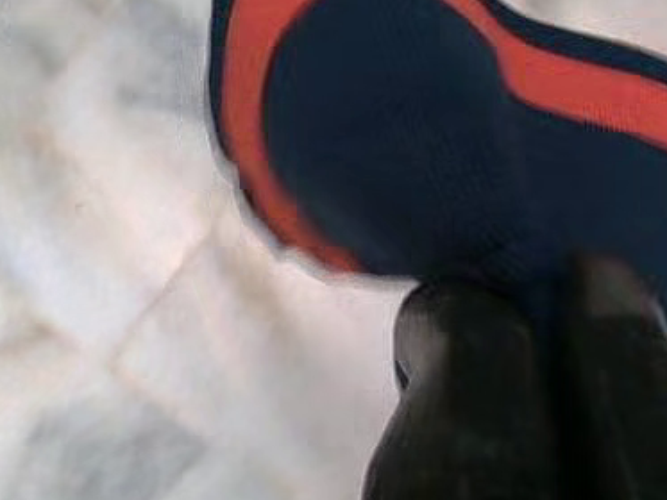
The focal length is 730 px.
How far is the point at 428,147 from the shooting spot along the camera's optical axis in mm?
99

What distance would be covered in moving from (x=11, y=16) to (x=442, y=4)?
91.3cm

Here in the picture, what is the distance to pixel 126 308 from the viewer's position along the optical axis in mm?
745

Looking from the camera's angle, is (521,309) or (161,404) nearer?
(521,309)

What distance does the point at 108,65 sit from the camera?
2.783 ft

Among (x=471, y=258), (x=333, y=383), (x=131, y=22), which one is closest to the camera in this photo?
(x=471, y=258)

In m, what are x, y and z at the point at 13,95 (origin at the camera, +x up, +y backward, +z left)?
(0.173, -0.866, 0.358)

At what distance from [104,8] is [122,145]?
0.18m

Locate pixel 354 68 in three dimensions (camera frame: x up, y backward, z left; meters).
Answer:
(0.027, -0.109, -0.004)

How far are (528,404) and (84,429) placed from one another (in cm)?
72.1

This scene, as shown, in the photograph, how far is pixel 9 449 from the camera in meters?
0.73

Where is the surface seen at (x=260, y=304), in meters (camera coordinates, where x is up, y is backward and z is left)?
(-0.054, -0.716, 0.070)

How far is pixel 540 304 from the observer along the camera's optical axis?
0.08 metres

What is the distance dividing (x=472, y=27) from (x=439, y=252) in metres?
0.04

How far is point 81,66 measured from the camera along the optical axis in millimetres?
856

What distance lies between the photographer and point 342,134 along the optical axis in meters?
0.11

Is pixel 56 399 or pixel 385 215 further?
pixel 56 399

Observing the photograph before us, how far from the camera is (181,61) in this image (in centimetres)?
82.7

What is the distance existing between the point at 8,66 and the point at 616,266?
0.92 metres

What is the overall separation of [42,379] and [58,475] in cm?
9.8

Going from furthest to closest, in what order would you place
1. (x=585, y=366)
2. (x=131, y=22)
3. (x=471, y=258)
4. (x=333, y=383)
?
(x=131, y=22) → (x=333, y=383) → (x=471, y=258) → (x=585, y=366)

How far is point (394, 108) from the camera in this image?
10.4 cm

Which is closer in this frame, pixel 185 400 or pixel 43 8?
pixel 185 400
